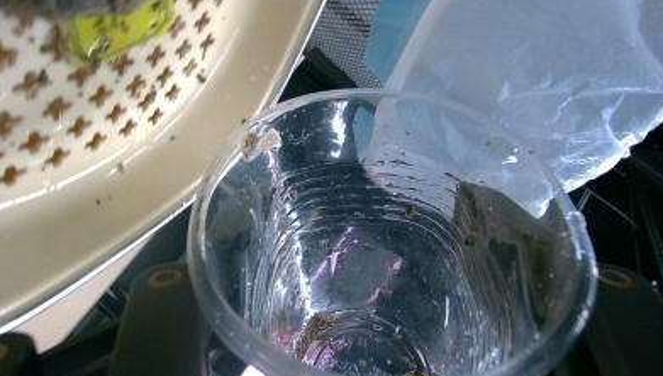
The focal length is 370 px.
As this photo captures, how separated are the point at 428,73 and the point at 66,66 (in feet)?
0.507

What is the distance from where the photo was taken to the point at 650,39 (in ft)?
0.509

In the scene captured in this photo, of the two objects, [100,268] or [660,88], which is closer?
[100,268]

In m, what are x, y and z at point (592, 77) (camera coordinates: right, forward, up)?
(0.116, 0.161, 0.049)

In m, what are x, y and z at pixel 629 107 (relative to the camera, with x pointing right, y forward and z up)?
(0.133, 0.162, 0.036)

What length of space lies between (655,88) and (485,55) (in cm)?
7.1

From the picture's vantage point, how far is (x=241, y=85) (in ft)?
0.501

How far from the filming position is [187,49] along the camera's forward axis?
0.127 m

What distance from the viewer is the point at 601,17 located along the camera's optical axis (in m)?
0.154

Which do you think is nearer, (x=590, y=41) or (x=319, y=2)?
(x=319, y=2)

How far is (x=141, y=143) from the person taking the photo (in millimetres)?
139

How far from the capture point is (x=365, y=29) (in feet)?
0.731

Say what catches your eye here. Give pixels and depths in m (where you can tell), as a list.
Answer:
- strainer (100,151): 0.123 m
- cup (389,261)

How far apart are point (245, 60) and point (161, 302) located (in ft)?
0.362

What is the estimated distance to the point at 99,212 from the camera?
124 millimetres

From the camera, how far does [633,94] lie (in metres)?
0.160

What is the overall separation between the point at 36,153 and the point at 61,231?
0.027 meters
